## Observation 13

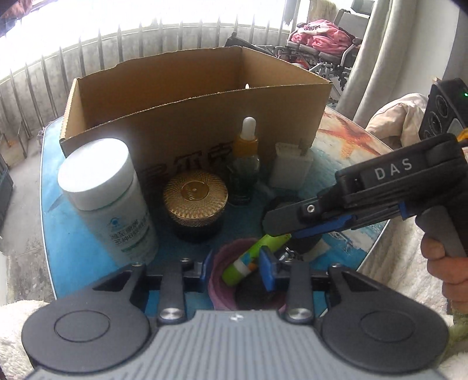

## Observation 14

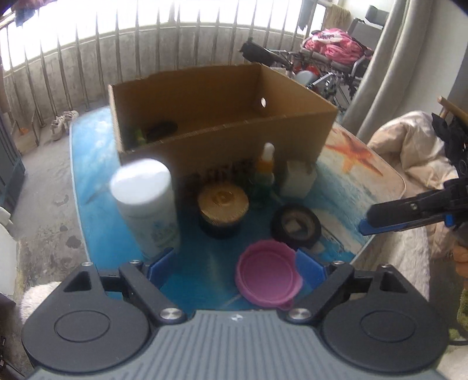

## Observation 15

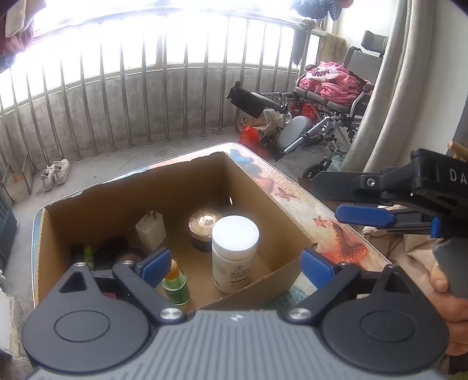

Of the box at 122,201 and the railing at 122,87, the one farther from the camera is the railing.
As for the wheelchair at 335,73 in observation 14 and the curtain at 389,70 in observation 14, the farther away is the wheelchair.
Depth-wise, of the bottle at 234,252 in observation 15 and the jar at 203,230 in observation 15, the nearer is the bottle.
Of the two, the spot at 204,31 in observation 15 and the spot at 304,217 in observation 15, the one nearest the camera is the spot at 304,217 in observation 15.
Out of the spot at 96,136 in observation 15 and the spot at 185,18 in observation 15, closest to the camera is the spot at 185,18 in observation 15.
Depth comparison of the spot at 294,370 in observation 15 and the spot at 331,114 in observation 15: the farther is the spot at 331,114 in observation 15.
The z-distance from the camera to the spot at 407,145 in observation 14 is 42.4cm.
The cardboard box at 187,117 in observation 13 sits 16.6cm from the camera.
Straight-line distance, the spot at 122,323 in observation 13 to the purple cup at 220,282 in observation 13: 11.4cm.
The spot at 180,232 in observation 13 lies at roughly 18.7cm from the camera.
